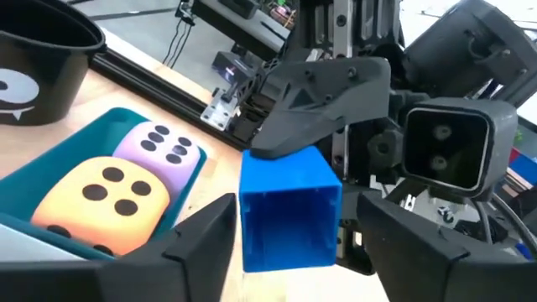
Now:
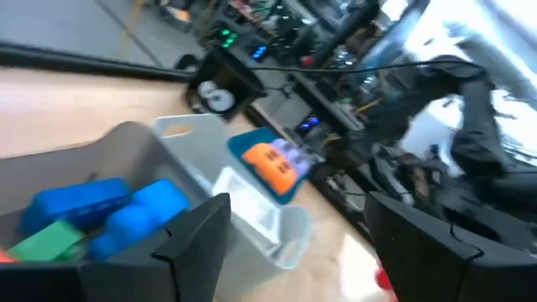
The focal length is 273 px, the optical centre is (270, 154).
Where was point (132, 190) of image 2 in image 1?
out of view
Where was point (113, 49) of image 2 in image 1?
out of view
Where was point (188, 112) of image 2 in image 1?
out of view
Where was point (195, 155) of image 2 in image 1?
out of view
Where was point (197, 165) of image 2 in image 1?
out of view
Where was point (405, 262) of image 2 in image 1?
on the gripper
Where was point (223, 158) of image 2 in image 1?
out of view
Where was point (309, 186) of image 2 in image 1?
[231, 154]
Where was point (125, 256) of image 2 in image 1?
on the gripper
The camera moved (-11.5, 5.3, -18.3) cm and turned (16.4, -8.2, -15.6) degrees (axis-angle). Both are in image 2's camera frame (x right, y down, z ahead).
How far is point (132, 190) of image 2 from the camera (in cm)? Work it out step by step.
Same point in image 1: out of view, so can't triangulate
Depth ≈ 25.9 cm
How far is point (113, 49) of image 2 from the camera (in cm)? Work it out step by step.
Same point in image 1: out of view, so can't triangulate
Depth ≈ 223.3 cm
